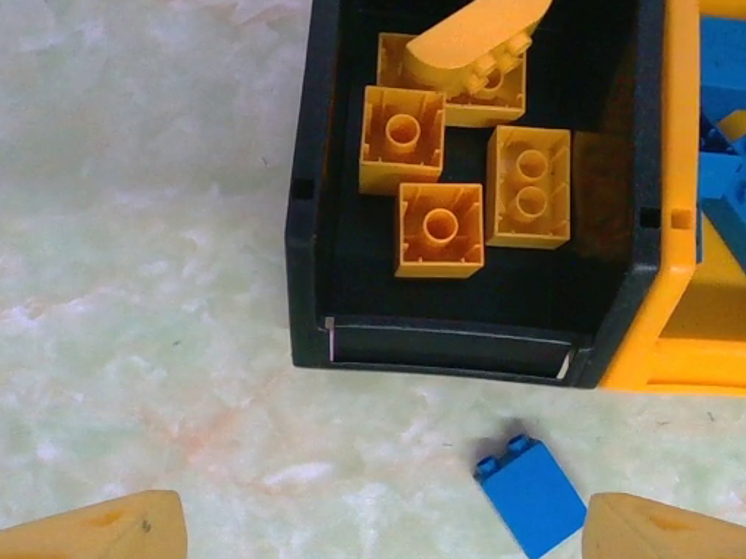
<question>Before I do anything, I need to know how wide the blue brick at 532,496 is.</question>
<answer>About 3.2 centimetres.</answer>
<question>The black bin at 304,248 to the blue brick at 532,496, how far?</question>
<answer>About 14.1 centimetres.</answer>
